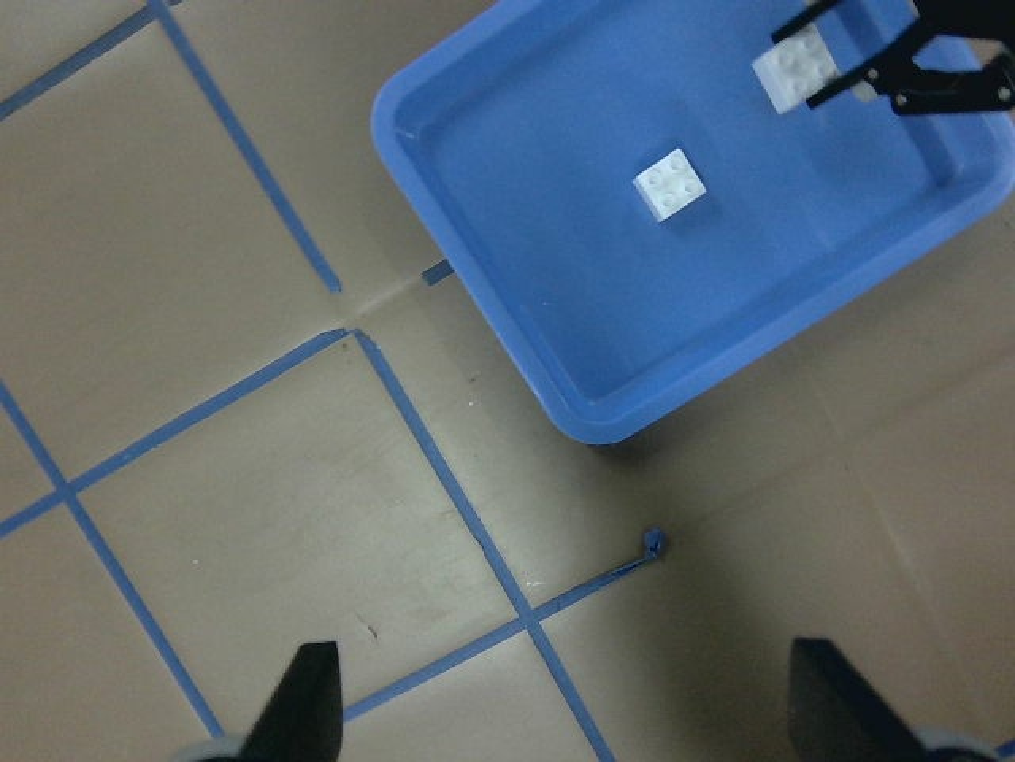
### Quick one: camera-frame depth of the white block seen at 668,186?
Around 18.1 in

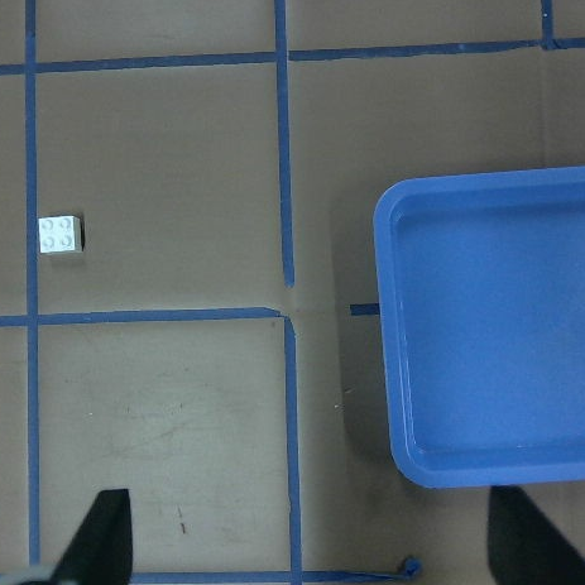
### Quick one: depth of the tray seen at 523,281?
Around 20.9 in

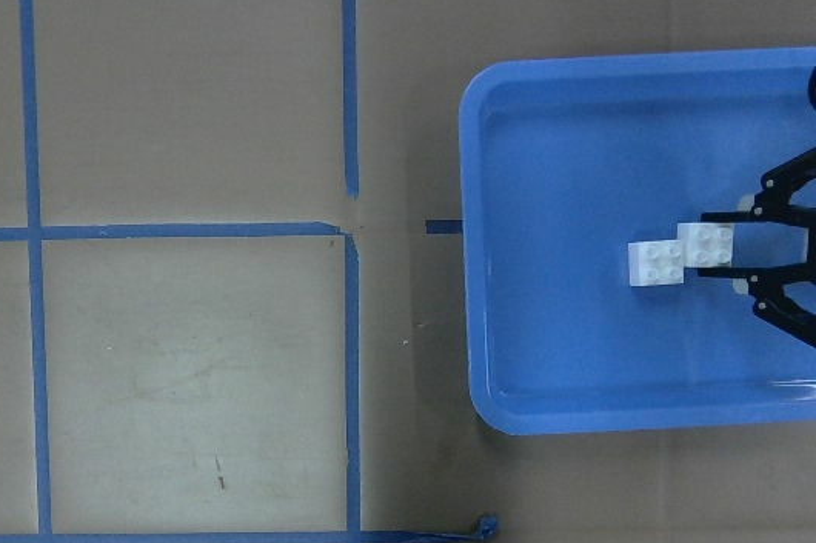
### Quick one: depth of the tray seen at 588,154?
Around 21.0 in

